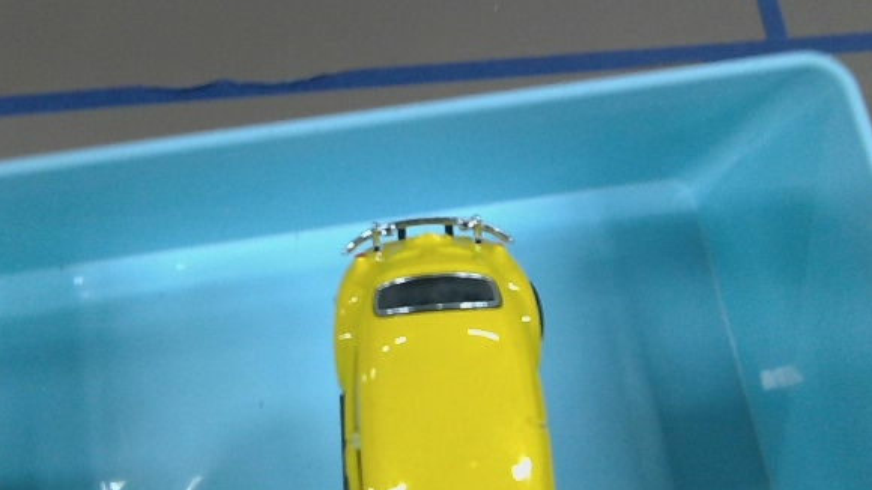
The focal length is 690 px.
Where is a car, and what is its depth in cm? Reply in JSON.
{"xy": [448, 474], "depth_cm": 12.5}
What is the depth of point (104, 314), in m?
0.287
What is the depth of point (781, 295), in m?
0.262
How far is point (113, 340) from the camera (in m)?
0.284
